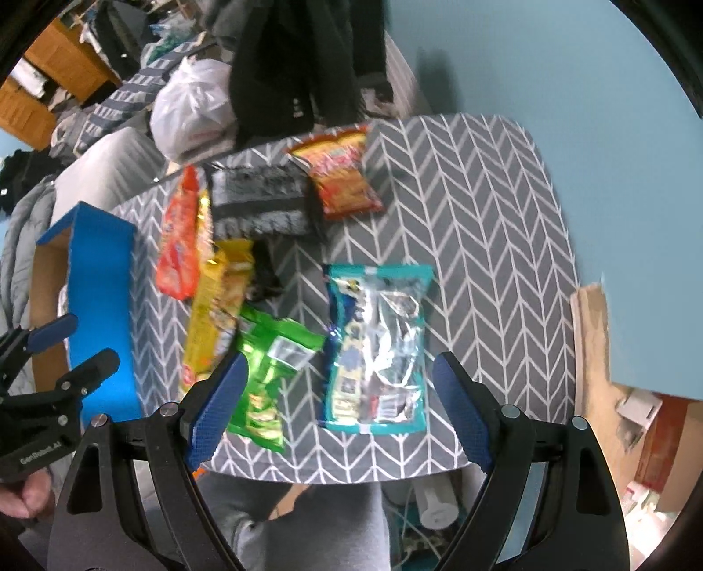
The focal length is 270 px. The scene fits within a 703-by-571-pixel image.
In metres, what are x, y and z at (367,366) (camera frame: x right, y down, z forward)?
(0.025, 0.074, 0.240)

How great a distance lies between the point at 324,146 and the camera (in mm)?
226

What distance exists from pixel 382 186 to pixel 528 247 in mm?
174

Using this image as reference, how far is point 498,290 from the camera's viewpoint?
0.239 metres

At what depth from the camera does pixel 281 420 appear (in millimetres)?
251

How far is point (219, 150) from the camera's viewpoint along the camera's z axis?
0.540 meters

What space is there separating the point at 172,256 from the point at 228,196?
0.095m

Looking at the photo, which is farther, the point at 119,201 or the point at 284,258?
the point at 119,201

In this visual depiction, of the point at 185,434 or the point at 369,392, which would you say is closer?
the point at 185,434

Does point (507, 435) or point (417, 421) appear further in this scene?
point (417, 421)

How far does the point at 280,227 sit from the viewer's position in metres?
0.232

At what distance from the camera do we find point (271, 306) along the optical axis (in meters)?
0.271

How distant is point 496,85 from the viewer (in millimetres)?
258

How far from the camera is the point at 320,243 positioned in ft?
0.897

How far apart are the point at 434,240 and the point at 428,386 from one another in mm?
143

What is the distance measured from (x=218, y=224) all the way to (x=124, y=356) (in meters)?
0.247

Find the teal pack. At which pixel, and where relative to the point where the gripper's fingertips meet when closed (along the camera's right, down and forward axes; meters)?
(378,347), offset (0.033, 0.020, 0.113)

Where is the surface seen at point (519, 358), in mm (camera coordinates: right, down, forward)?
(181, 74, 226)
